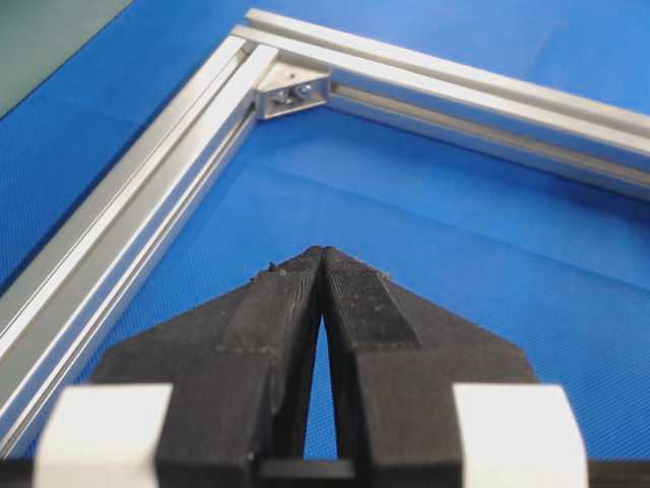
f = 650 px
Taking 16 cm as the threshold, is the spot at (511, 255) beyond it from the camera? yes
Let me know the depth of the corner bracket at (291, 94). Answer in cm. Maybe 32.2 cm.
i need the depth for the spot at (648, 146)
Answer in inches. It's roughly 11.1 in from the lens.
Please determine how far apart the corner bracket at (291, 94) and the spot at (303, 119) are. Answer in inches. Somewhere around 0.6 in.
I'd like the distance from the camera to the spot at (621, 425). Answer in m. The depth is 0.232 m.
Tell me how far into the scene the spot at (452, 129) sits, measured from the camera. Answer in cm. Roughly 31.2 cm from the viewpoint.
